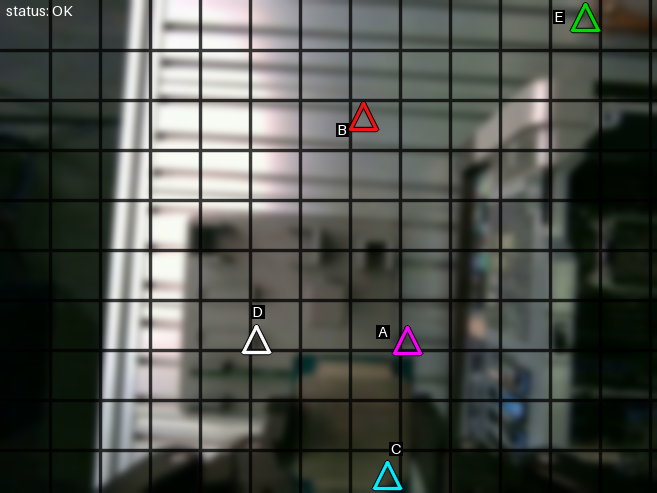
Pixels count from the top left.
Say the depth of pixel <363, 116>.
The depth of pixel <363, 116> is 443 mm.

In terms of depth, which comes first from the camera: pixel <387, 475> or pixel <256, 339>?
The nearer to the camera, of pixel <387, 475> and pixel <256, 339>, is pixel <387, 475>.

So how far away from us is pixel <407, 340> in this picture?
The picture puts pixel <407, 340> at a depth of 432 mm.

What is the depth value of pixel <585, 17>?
Along the camera's viewing axis, pixel <585, 17> is 444 mm out.

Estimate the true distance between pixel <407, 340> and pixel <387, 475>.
distance from pixel <407, 340> to pixel <387, 475> is roughly 291 mm

